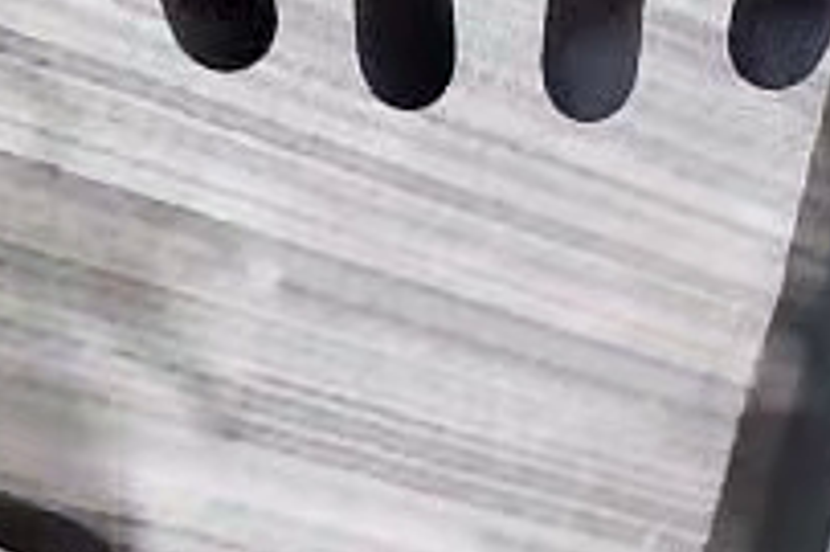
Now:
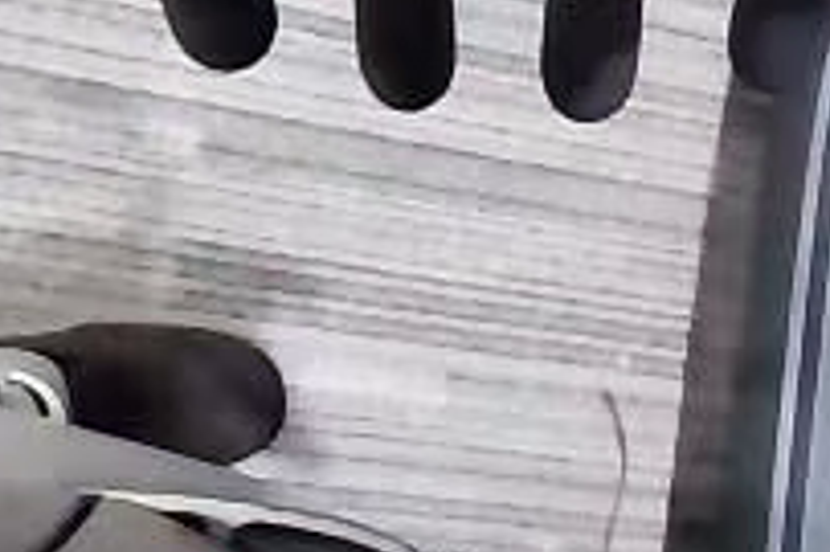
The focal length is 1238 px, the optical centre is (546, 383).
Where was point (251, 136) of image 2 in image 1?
[328, 280]
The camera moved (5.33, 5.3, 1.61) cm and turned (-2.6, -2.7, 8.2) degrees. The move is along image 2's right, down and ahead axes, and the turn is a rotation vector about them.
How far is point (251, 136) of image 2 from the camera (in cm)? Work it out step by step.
In image 1: (328, 280)
Lens distortion: small
Corrected for the turn = (328, 280) rotated by (2.6, 2.7, -8.2) degrees = (370, 252)
Shift in x = 370 - 251 = 119 px
Pixels from centre = 370 - 546 = -176 px
Depth = (focal length · move right - pixels from centre · move ahead) / shift = (1238 · 5.33 - (-176) · 1.61) / 119 = (6598.54 - (-283.36)) / 119 = 6881.9 / 119 = 57.8 cm
